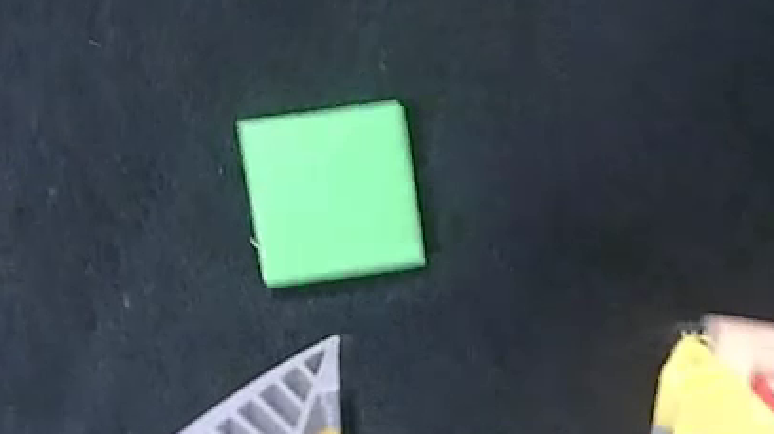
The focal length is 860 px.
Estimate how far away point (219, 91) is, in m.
0.18
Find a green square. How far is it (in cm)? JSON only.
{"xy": [329, 171], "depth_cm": 17.8}
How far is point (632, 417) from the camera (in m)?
0.20
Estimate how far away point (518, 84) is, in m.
0.19
